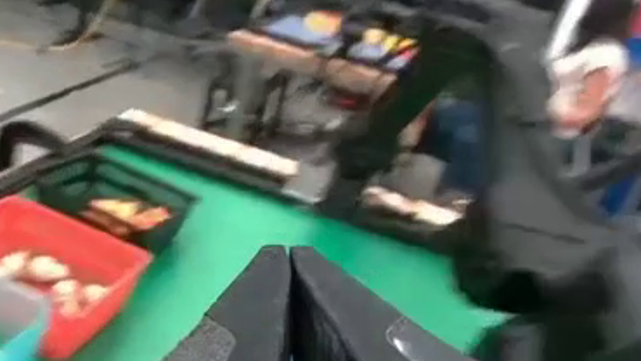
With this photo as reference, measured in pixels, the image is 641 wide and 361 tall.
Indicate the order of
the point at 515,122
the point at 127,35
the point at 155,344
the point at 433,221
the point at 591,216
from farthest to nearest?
1. the point at 127,35
2. the point at 433,221
3. the point at 155,344
4. the point at 515,122
5. the point at 591,216

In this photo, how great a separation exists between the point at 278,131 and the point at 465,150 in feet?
3.396

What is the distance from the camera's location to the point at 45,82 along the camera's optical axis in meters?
3.346

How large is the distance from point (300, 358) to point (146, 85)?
159.93 inches

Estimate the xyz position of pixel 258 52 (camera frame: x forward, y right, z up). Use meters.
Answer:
(2.083, -0.234, 0.475)

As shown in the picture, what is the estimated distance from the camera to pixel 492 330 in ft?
1.165

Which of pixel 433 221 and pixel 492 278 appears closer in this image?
pixel 492 278

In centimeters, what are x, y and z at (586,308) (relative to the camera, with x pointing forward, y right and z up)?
(29.5, 12.7, -6.2)

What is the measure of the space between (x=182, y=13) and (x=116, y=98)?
5.743 feet

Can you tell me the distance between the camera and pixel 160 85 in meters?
3.986

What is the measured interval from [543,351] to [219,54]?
5032 mm

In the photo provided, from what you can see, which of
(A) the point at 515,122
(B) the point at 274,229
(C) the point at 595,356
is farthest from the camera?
(B) the point at 274,229

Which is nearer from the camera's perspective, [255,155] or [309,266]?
[309,266]

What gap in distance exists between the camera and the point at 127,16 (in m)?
4.928

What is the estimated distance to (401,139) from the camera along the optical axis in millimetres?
715

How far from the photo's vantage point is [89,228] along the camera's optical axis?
0.485 metres

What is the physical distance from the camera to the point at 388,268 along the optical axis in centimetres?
72.6

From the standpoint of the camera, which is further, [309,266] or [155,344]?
[155,344]

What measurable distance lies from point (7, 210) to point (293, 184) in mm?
438

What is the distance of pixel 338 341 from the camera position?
0.071 m

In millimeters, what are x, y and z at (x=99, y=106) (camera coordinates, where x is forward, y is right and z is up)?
(3257, -1343, 449)

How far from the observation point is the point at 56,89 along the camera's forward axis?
3277 millimetres

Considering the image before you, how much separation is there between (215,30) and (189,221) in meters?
4.629
